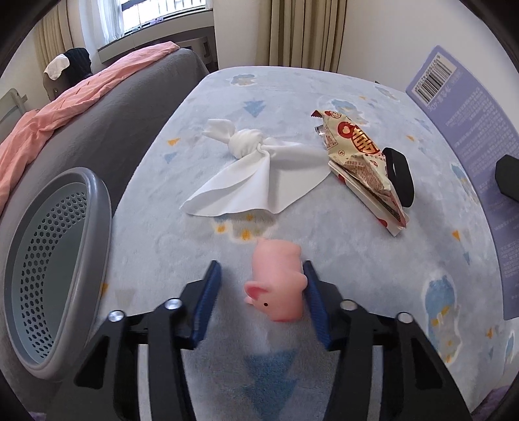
How about the pink rubber pig at column 274, row 291, does it exceed 6 centimeters across? Return a boolean. False
